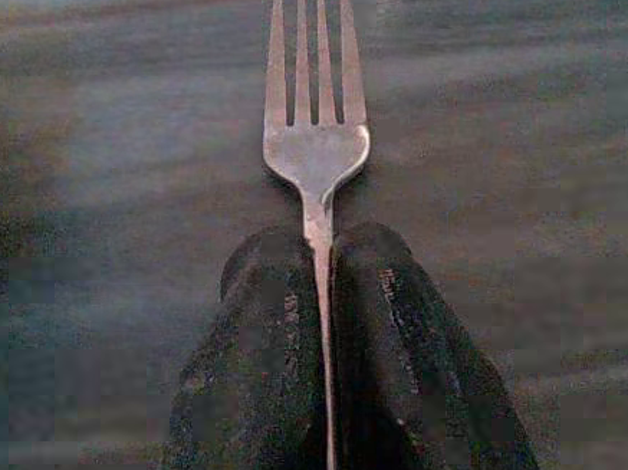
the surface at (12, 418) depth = 9 centimeters.
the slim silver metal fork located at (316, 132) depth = 12 centimeters.
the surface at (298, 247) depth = 10 centimeters.
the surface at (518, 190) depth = 11 centimeters.
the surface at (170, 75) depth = 14 centimeters.
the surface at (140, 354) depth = 9 centimeters.
